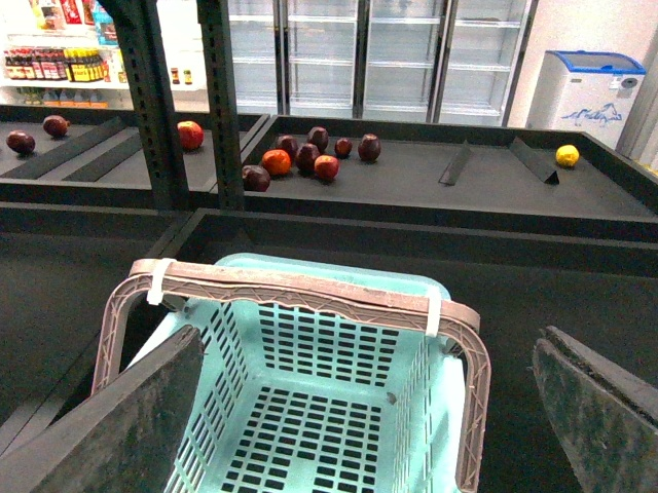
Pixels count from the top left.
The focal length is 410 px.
distance camera to the surface at (452, 404) (mm): 334
lens-to-brown handle at (299, 288) distance (mm): 299
the mint-green slotted basket at (308, 354) depth estimate (mm): 577
lens-to-surface at (106, 447) distance (mm): 68
the surface at (257, 236) depth from viewpoint (mm): 896
the surface at (381, 433) observed depth (mm): 528
closer to camera (the surface at (180, 274) vs the surface at (202, 465)): surface at (180, 274)
